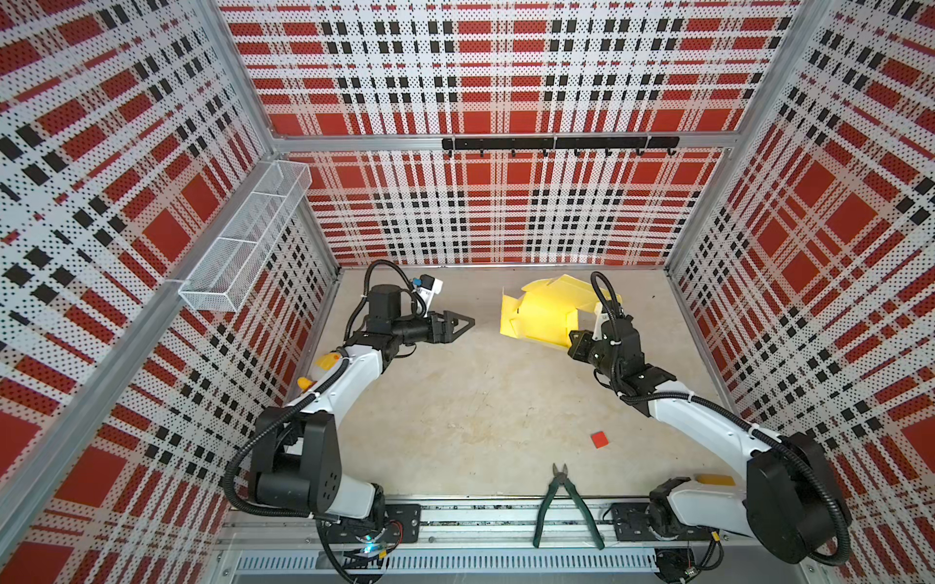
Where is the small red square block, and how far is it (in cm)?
(599, 438), 86.8 cm
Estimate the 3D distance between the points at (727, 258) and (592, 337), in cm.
53.2
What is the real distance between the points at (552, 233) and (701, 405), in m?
0.78
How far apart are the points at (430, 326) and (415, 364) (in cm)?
31.0
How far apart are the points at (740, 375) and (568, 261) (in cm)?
61.1
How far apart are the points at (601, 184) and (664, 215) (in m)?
0.25
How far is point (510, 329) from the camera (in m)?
0.81
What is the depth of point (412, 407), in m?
0.92
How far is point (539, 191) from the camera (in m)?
1.06
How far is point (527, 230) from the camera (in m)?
1.18
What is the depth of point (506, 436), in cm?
87.0
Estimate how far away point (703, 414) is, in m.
0.52
